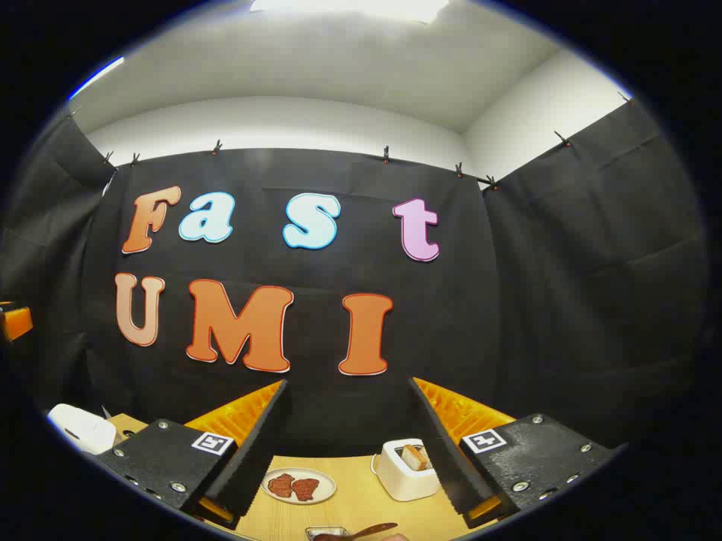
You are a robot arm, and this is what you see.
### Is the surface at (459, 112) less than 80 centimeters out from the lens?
Nope

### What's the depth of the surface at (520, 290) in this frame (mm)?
It's roughly 795 millimeters from the lens.

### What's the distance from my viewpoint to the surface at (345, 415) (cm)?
Somewhere near 67.1 centimeters.

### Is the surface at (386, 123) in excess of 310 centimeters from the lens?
Nope

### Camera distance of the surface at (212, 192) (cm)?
I'd estimate 77.2 centimeters.

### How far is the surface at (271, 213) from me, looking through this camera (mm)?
It's about 792 millimeters away.

